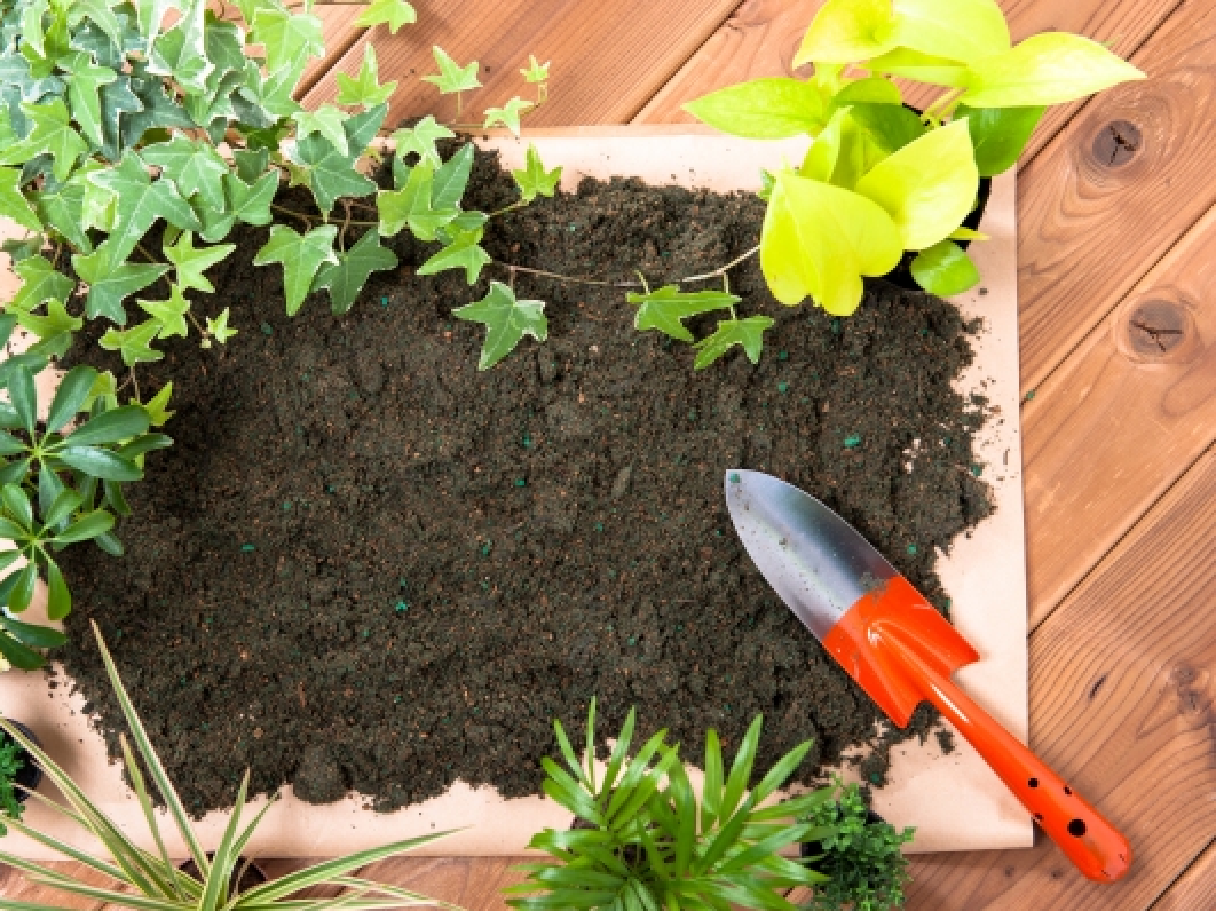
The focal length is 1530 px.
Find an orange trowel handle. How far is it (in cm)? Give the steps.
Position in the image: (1020, 770)
Opposite edges: (875, 623), (1123, 875)
Span in pixels = √((1123 − 875)² + (875 − 623)²) = 354 px
Physical span ≈ 18.4 cm
Depth = focal length × physical span / span in pixels = 1530 × 18.4 / 354 = 79.5 cm
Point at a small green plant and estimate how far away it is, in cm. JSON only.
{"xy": [658, 854], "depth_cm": 71.1}
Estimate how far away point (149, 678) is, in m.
0.837
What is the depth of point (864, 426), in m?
0.830
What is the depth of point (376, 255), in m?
0.803
